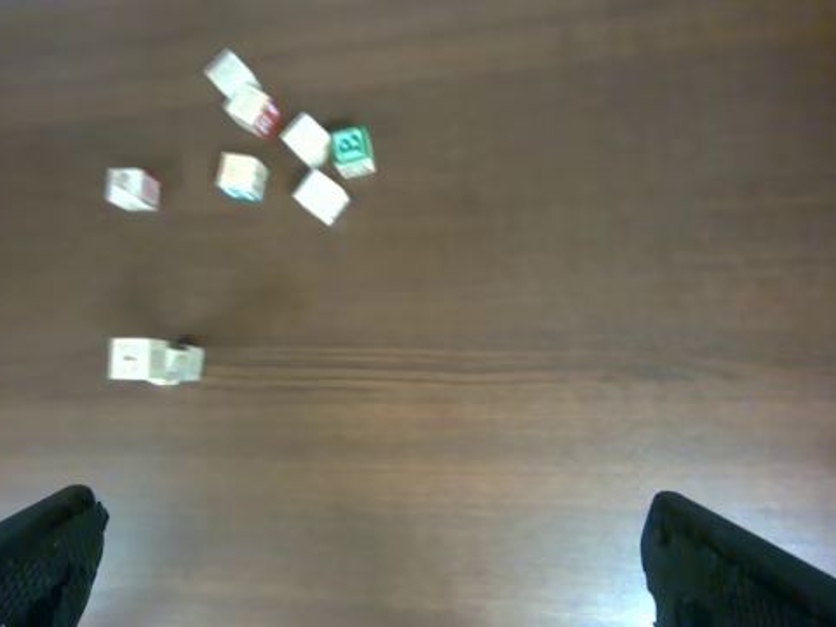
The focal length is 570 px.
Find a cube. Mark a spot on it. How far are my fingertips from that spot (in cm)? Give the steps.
Where the fingertips would meet: at (368, 519), depth ~ 9.5 cm
Cube: at (133, 185), depth ~ 50.3 cm
Ahead = object depth - fingertip depth = 50.3 - 9.5 = 40.8 cm
Right of the fingertips ~ -21.1 cm
Down from the fingertips ~ -14.7 cm
Straight-line distance = sqrt(ahead**2 + right**2 + down**2) = sqrt(40.8**2 + (-21.1)**2 + (-14.7)**2) = 48.2 cm
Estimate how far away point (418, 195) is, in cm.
49.2
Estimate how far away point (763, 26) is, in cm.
46.4
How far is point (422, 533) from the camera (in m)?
0.458
